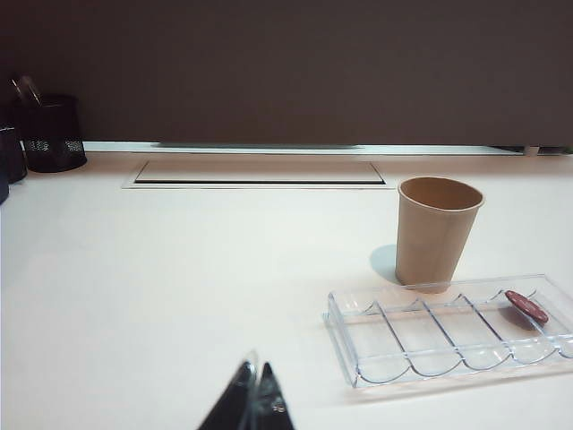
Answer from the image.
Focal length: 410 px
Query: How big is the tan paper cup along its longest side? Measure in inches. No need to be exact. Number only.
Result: 4
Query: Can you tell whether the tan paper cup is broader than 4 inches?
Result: Nope.
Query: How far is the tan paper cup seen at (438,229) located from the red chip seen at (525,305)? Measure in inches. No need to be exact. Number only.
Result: 4
